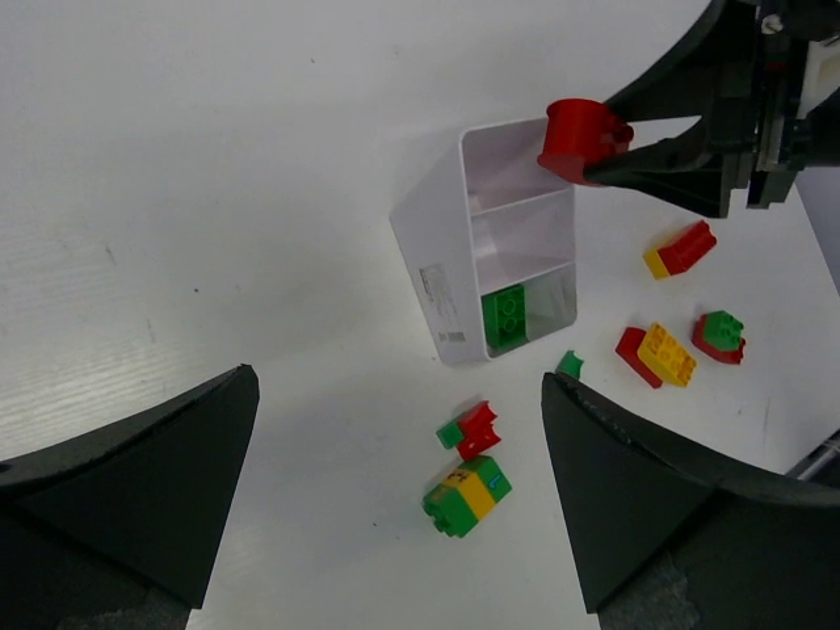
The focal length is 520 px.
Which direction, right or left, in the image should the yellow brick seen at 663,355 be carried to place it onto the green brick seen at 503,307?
Left
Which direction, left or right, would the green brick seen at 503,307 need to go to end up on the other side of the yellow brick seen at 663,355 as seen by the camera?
Right
